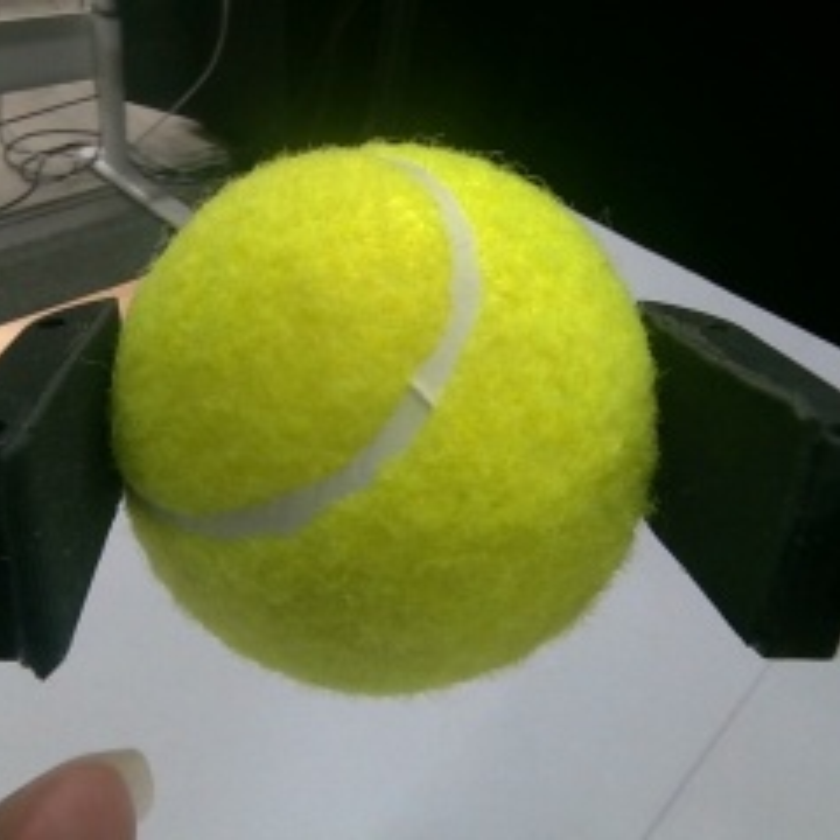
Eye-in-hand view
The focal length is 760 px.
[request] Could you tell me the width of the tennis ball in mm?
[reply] 67 mm or so.
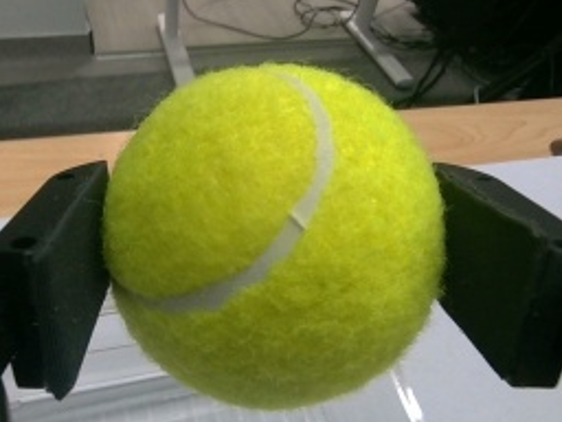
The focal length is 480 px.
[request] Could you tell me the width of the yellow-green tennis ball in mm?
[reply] 65 mm or so.
